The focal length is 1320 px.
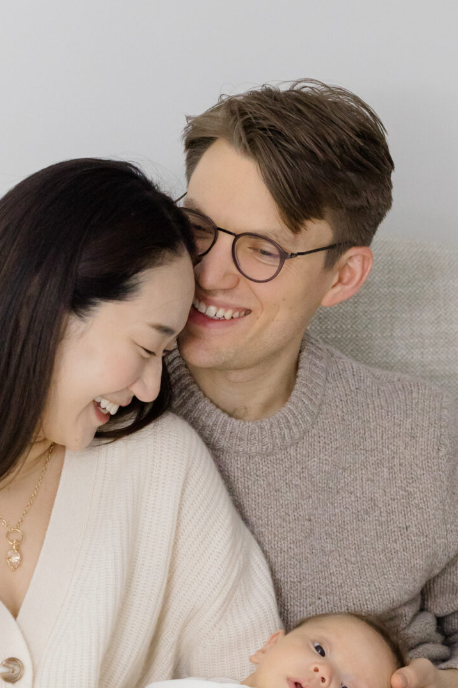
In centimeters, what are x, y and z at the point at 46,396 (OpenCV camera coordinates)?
(-21, 6, 151)

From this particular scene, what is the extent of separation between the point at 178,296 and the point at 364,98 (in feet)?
2.83

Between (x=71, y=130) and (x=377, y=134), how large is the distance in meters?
0.54

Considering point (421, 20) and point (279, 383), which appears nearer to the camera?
point (279, 383)

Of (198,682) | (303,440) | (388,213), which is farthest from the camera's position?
(388,213)

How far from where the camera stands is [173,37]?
2140mm

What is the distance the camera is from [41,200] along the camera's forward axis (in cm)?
151

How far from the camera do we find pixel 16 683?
1.47 metres

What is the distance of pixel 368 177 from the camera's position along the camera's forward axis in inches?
70.5

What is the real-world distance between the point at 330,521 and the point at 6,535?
467 millimetres

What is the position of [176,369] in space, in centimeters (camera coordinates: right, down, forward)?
(-7, 4, 185)

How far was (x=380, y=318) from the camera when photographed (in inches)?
83.2

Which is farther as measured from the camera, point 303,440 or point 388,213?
point 388,213

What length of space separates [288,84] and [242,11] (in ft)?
0.45

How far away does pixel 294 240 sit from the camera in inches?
68.7

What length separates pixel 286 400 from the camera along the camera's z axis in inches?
73.7

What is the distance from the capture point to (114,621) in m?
1.58

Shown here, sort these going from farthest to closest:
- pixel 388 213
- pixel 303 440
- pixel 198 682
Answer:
pixel 388 213 > pixel 303 440 > pixel 198 682

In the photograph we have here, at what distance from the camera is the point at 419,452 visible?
6.04 ft

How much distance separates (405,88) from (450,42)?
111mm

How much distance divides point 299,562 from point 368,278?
1.73 ft

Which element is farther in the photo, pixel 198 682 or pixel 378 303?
pixel 378 303

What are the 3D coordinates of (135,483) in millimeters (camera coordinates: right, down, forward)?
(-118, 176, 1652)
